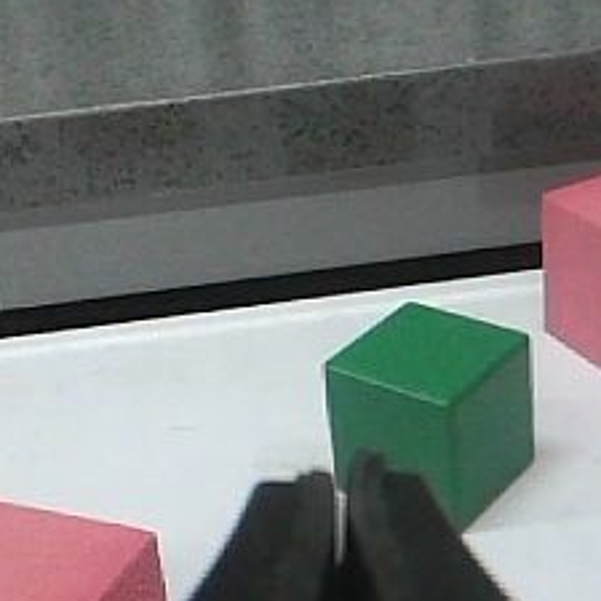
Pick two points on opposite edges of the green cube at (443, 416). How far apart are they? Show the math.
Real span ≈ 7.2 cm
Edges: (326, 385), (533, 440)
Apparent span = √((533 - 326)² + (440 - 385)²) = 214 px
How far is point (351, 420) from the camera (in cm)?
41.9
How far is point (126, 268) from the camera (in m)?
0.559
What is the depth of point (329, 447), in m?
0.461
